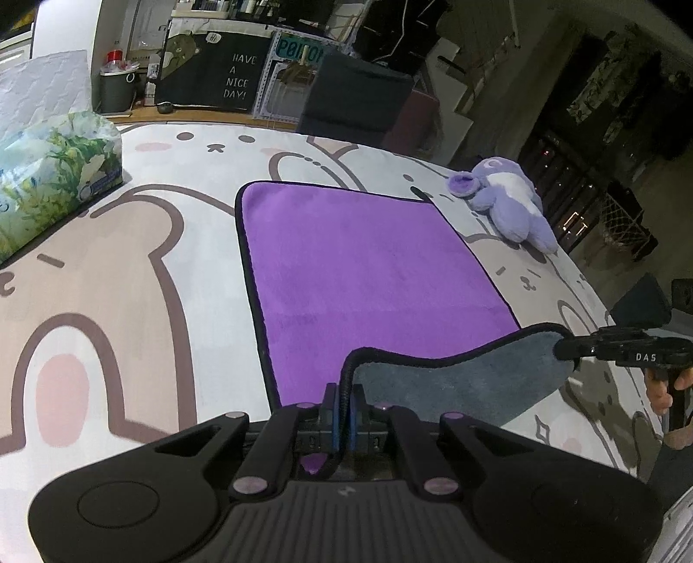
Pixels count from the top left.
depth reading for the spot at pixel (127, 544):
1.4 inches
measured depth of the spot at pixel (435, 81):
64.4 inches
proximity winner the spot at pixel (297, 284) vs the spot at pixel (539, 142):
The spot at pixel (297, 284)
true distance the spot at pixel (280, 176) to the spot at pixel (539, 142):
117.7 inches
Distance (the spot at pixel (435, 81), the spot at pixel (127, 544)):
91.5 inches
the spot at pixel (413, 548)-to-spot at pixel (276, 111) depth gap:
61.5 inches
